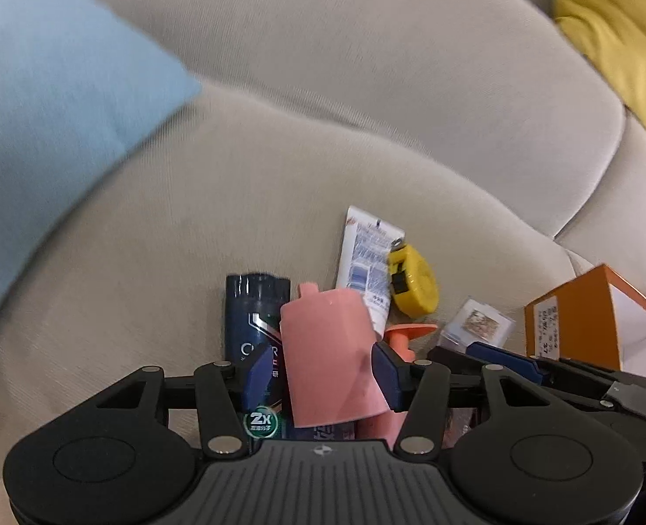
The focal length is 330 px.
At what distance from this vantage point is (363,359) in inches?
6.09

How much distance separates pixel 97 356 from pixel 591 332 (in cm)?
37.9

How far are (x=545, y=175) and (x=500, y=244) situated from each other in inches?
6.45

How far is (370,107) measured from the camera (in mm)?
369

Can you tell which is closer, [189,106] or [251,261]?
[251,261]

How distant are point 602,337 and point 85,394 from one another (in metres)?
0.386

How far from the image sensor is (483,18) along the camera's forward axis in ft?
0.923

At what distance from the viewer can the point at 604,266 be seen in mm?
215

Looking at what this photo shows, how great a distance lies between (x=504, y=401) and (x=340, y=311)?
10.5 centimetres

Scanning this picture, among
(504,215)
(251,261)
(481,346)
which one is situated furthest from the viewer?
(504,215)

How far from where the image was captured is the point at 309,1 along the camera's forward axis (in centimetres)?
29.4

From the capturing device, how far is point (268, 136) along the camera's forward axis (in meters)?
0.305

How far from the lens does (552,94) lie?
32.0 centimetres

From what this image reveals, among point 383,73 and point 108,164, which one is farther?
point 383,73

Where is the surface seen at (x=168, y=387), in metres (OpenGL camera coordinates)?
(-0.047, -0.037, -0.085)

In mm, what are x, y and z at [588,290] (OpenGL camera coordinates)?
(242, -24, -224)

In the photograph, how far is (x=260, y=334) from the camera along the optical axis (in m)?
0.177

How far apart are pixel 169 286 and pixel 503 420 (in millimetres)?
209

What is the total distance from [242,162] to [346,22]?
218 millimetres

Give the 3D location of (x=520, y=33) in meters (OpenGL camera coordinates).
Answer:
(0.252, 0.298, -0.283)

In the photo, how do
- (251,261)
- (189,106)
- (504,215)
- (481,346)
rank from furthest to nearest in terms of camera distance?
(504,215) → (189,106) → (251,261) → (481,346)

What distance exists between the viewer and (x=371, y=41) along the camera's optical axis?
0.319 meters

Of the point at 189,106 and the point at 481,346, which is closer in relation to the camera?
the point at 481,346
